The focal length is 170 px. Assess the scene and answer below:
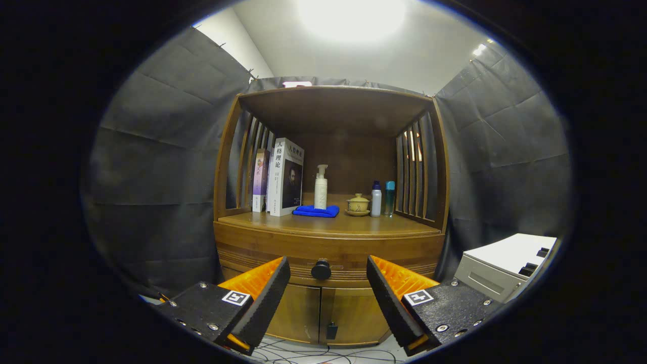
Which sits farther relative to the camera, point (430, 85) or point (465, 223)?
point (430, 85)

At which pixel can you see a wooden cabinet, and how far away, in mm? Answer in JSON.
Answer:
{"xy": [331, 242], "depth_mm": 300}

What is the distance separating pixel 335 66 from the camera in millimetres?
1880

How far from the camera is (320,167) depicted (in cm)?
58.7

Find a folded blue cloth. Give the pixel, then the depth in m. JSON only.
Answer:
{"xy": [316, 211], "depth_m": 0.518}

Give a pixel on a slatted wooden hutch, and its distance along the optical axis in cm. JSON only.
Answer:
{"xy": [333, 101], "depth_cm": 39.7}

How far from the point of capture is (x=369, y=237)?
0.30 m

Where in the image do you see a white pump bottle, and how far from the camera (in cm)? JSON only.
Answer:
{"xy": [321, 188], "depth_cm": 57.2}

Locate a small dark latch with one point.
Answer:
(331, 331)

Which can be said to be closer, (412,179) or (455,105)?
(412,179)

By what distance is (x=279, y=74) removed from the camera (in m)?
2.05

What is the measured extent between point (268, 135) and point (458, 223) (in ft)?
4.30

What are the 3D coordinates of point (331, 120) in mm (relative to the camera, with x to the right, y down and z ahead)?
(9, -272, 527)

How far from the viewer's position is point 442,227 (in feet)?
0.96

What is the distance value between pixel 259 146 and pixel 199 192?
23.24 inches

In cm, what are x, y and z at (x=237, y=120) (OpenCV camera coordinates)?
(-24.8, -21.3, 36.2)

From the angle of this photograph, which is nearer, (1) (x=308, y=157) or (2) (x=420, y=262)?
(2) (x=420, y=262)

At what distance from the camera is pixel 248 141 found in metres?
0.47

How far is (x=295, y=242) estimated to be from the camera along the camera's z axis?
30.4 centimetres

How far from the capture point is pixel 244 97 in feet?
1.15

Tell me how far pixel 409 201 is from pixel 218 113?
1.28m

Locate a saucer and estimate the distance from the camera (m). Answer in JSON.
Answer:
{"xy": [358, 214], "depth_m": 0.534}

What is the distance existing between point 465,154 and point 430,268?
109.5 cm
